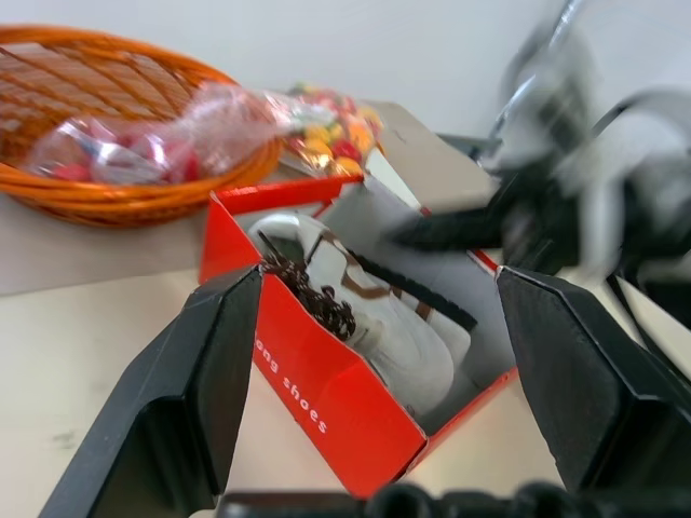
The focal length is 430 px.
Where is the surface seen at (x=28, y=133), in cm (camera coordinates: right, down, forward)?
(-26.0, -10.4, 34.5)

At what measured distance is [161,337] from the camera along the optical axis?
70mm

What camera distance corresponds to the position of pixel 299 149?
0.43 meters

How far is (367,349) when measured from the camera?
224 millimetres

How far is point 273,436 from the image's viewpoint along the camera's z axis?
0.24 m

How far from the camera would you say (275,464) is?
0.738 feet

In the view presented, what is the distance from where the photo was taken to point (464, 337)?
0.27 metres

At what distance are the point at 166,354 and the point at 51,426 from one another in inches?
7.54

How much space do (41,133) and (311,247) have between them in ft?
0.90

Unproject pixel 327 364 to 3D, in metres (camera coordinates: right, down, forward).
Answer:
(-0.009, 0.053, 0.217)

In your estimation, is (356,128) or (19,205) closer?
(19,205)

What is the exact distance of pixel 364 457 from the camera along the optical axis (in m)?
0.21

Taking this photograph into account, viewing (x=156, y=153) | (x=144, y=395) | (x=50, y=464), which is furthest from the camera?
(x=156, y=153)

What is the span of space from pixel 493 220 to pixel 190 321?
0.605 ft

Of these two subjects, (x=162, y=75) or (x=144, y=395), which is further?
(x=162, y=75)

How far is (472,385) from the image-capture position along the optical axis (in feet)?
0.98

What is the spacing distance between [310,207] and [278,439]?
0.17 meters

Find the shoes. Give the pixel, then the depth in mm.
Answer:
(367, 308), 234 mm
